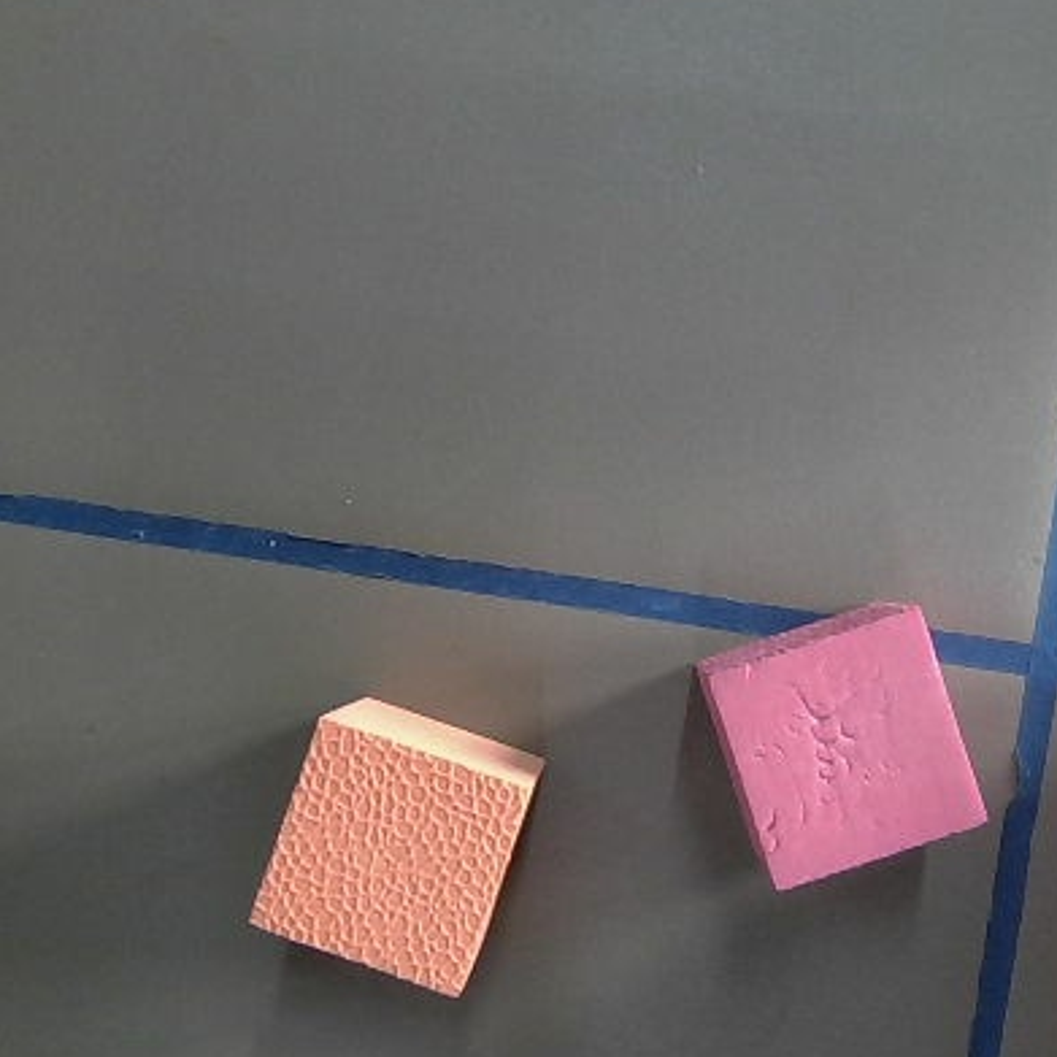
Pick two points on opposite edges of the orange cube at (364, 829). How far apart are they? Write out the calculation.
Physical span ≈ 6.0 cm
Endpoints: (289, 803), (501, 878)
Span in pixels = √((501 − 289)² + (878 − 803)²) = 225 px
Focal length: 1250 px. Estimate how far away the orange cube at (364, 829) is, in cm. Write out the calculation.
Depth = focal length × physical span ÷ span in pixels = 1250 × 6.0 ÷ 225 = 33.3 cm
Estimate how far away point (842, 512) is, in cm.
39.0
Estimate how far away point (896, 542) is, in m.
0.39
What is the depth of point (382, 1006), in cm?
39.4
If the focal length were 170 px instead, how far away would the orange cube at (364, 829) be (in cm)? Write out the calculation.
Depth = focal length × physical span ÷ span in pixels = 170 × 6.0 ÷ 225 = 4.5 cm
